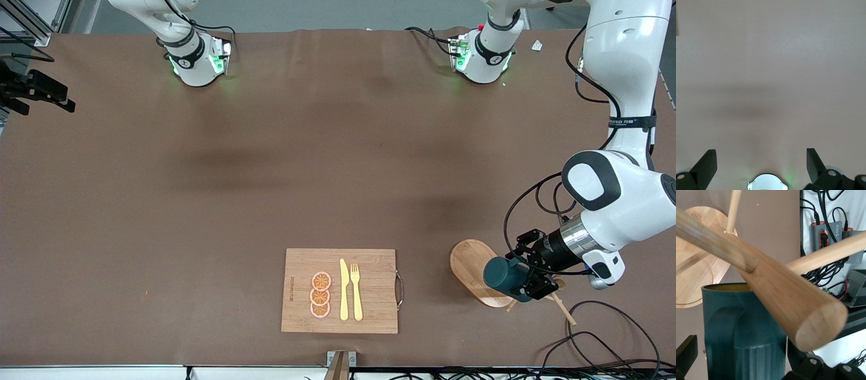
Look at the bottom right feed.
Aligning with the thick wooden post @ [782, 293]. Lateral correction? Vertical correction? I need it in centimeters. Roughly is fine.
2 right, then 7 up
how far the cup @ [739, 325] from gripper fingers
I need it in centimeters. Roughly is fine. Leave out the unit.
7
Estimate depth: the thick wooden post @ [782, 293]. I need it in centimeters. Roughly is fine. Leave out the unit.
7
